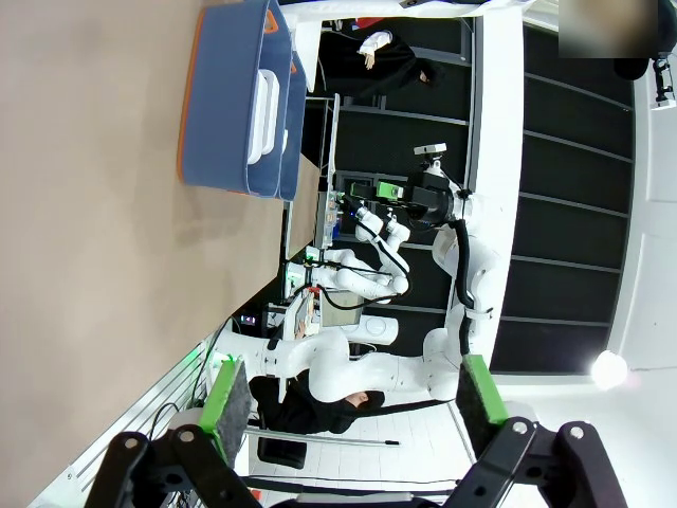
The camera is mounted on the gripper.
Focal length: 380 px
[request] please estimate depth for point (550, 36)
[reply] 364.6 centimetres
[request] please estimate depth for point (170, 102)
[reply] 39.6 centimetres
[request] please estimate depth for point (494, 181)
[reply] 394.2 centimetres
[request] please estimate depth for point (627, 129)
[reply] 369.6 centimetres
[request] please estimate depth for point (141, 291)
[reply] 38.2 centimetres
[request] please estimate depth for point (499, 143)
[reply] 387.3 centimetres
